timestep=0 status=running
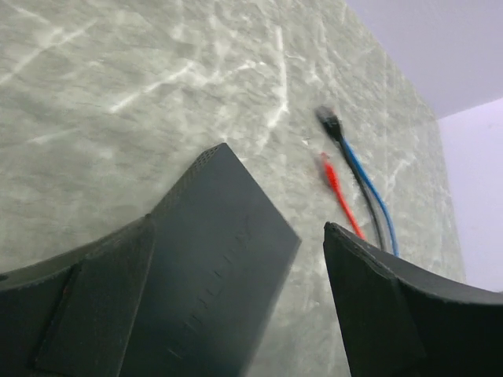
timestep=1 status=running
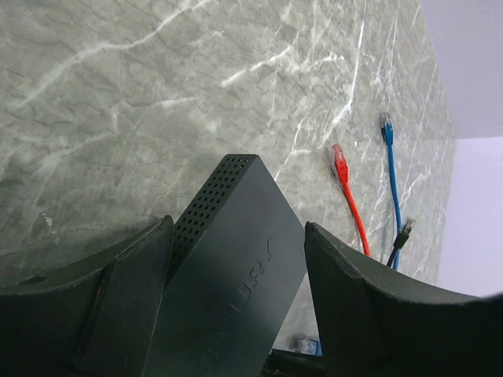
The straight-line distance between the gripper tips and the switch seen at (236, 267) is 2.5 centimetres.
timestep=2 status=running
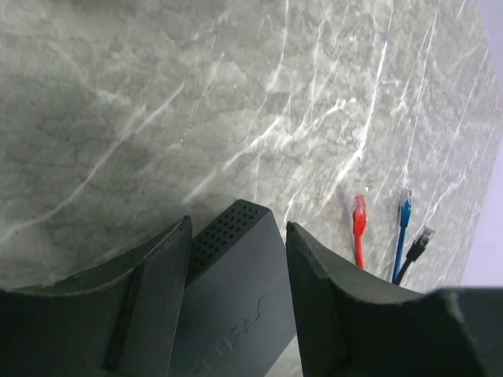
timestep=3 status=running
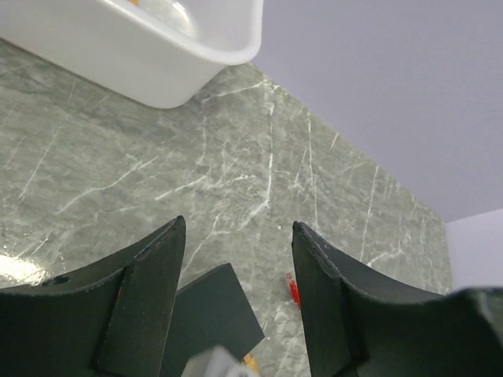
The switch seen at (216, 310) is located 22.7 centimetres from the end effector's fingertips.
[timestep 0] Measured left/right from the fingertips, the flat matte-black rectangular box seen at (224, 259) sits 1.1 centimetres to the left.
